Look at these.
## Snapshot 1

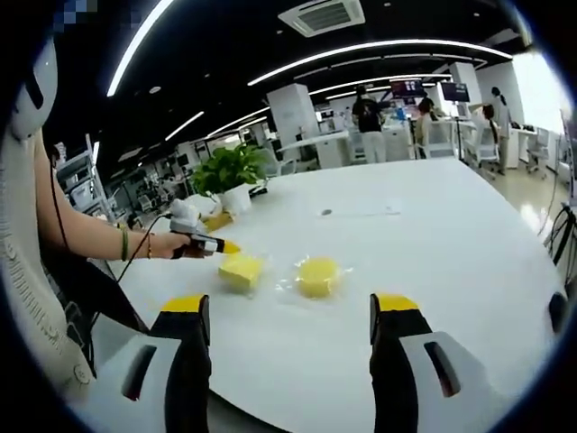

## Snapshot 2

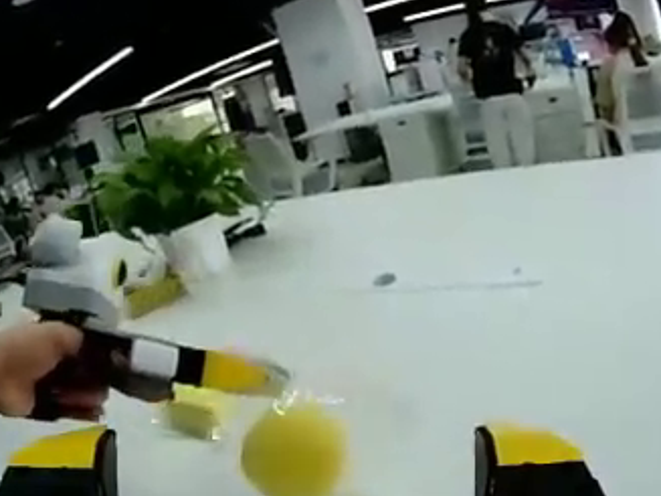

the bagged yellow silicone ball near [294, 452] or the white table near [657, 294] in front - The bagged yellow silicone ball
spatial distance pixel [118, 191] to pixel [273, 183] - 284.4 cm
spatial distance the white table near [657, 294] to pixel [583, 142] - 281.1 cm
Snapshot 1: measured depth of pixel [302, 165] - 441.6 cm
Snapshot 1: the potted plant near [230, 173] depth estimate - 79.3 cm
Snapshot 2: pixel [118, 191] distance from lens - 82.7 cm
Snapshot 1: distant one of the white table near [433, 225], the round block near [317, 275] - The white table
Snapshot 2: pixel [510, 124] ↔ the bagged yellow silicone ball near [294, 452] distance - 281.9 cm
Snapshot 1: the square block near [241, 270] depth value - 41.9 cm
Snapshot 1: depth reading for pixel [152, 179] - 492.4 cm
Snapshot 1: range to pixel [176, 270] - 57.1 cm
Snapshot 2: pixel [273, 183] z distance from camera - 363.8 cm
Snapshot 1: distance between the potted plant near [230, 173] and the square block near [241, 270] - 50.5 cm
